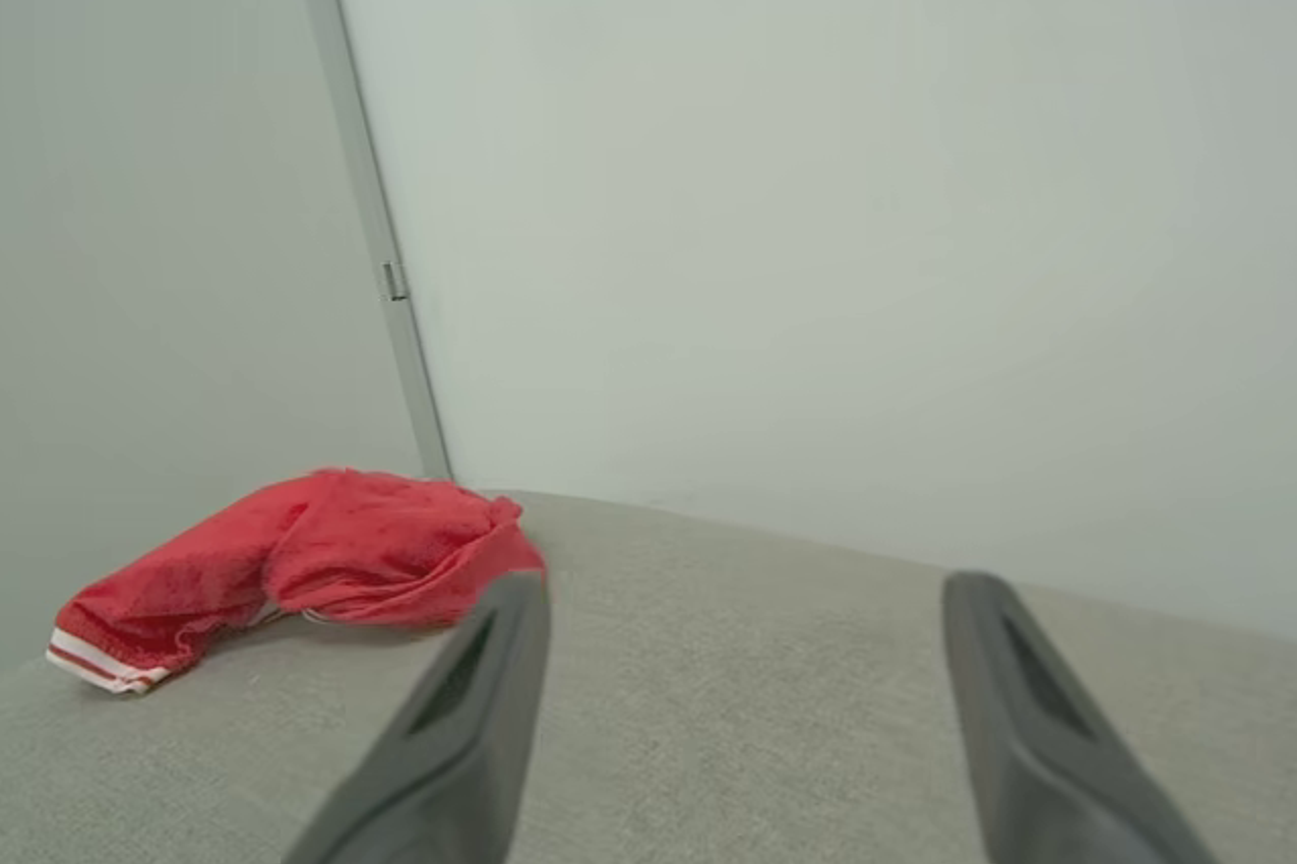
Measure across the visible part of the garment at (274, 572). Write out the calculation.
Physical size ≈ 22.0 cm
Opposite edges: (53, 620), (520, 519)
Apparent size = √((520 − 53)² + (620 − 519)²) = 478 px
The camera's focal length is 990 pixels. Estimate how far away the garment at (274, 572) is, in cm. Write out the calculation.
Distance from the camera = focal length × physical size ÷ apparent size = 990 × 22.0 ÷ 478 = 45.6 cm
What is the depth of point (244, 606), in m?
0.481
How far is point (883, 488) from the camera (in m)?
0.728
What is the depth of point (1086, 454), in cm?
62.5
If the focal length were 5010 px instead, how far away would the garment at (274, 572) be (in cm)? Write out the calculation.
Distance from the camera = focal length × physical size ÷ apparent size = 5010 × 22.0 ÷ 478 = 230.6 cm
